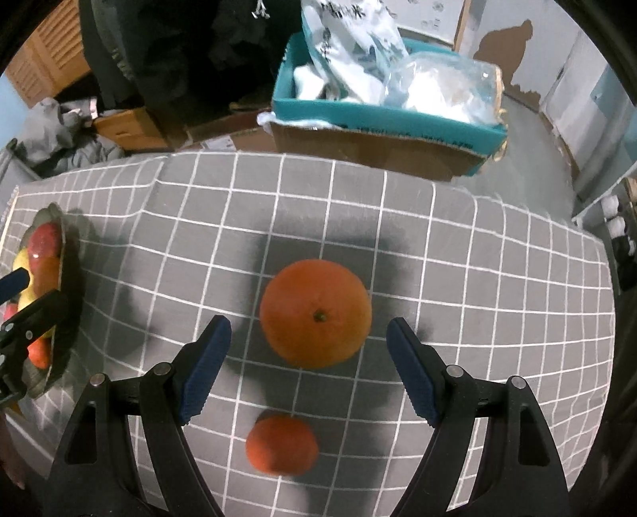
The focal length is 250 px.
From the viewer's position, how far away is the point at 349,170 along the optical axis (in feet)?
0.585

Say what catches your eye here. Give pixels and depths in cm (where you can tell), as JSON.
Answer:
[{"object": "bowl", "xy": [64, 286]}, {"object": "large orange", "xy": [315, 313], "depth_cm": 12.0}, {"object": "small tangerine", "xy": [282, 444], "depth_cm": 11.3}]

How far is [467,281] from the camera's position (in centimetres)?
17.1

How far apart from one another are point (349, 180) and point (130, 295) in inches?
7.81

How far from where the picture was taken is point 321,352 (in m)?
0.121

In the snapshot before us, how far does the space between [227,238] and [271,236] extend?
36 mm

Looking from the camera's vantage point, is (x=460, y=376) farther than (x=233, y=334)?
No

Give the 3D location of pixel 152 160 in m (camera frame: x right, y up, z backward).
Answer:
(-0.161, 0.101, -0.204)

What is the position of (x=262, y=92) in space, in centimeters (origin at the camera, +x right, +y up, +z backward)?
(-13.7, 49.6, -60.8)

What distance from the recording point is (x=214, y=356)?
0.089m

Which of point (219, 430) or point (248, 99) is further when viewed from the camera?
point (248, 99)

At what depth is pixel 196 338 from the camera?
163 mm

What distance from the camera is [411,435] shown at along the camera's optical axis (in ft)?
0.461

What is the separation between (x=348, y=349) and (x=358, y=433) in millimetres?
84

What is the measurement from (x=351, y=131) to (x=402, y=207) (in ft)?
0.583

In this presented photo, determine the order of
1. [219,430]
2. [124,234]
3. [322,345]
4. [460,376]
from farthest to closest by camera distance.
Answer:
[124,234] → [219,430] → [322,345] → [460,376]

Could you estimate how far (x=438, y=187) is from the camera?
0.170 metres

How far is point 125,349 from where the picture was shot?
147 mm
